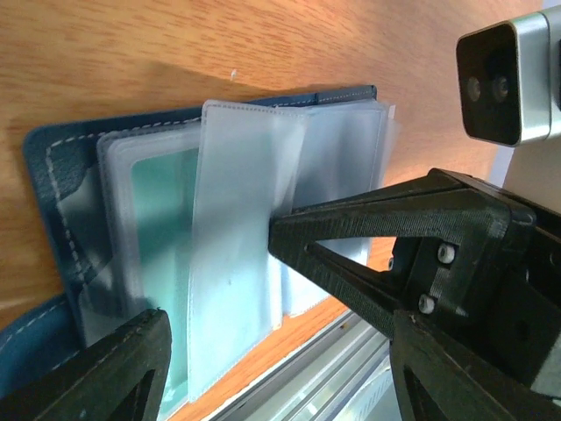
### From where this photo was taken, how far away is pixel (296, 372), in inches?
About 9.2 inches from the camera.

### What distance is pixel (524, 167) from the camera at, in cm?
Looks like 14.2 centimeters.

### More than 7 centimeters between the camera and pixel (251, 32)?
yep

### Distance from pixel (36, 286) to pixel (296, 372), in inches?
It's about 7.5 inches.

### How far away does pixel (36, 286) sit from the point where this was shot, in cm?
Its depth is about 8.1 centimeters.

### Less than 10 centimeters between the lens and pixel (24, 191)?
yep

